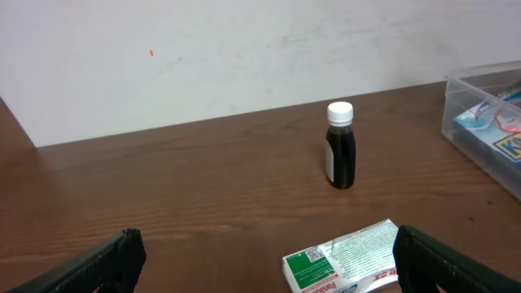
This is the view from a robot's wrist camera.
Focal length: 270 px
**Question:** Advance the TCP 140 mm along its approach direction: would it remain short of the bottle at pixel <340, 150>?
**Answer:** Yes

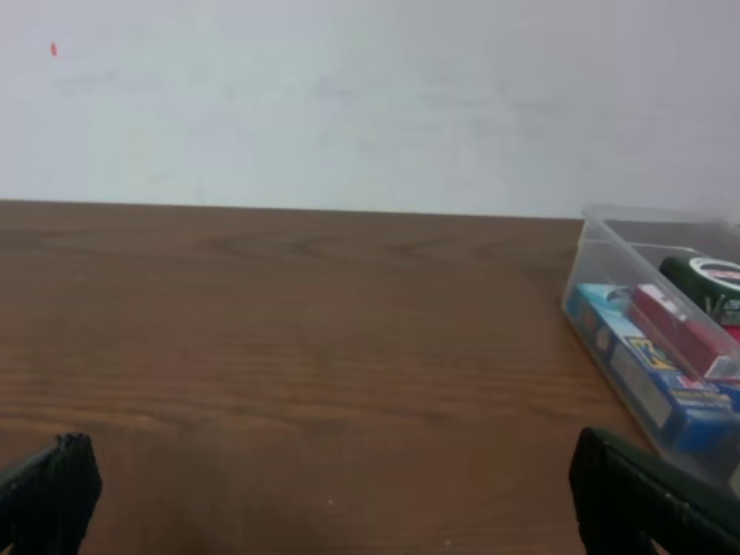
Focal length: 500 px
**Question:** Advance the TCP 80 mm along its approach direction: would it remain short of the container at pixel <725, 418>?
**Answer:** Yes

